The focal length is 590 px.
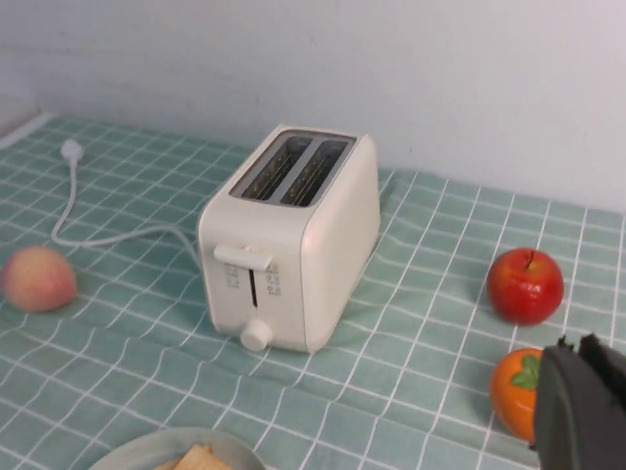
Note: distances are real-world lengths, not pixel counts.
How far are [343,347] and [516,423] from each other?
0.197 meters

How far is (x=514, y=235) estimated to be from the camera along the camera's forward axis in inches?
29.69

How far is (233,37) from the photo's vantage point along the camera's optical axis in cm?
90.2

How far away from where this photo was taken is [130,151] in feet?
3.259

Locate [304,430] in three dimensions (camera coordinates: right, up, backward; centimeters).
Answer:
(-0.8, -18.3, -55.1)

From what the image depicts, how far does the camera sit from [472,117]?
0.815 m

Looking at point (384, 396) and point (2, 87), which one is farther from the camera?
point (2, 87)

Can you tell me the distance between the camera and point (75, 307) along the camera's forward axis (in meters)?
0.706

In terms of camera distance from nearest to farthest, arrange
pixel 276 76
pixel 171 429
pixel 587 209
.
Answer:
pixel 171 429, pixel 587 209, pixel 276 76

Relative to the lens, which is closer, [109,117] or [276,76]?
[276,76]

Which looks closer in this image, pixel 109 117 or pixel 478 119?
pixel 478 119

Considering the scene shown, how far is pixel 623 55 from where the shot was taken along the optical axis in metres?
0.688

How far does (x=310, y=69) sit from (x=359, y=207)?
332mm

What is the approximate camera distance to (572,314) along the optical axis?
0.642 meters

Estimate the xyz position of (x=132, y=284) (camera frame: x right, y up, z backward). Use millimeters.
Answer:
(-218, -61, -729)

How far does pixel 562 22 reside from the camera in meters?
0.698

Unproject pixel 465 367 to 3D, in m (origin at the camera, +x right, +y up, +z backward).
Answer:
(0.156, -0.135, -0.595)

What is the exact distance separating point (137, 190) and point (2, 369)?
13.13 inches

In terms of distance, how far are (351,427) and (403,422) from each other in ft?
0.160

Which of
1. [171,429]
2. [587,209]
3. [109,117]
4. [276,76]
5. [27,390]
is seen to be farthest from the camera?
[109,117]

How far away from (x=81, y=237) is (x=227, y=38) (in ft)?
1.189

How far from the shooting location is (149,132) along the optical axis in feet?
3.417

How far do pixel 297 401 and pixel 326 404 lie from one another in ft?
0.093
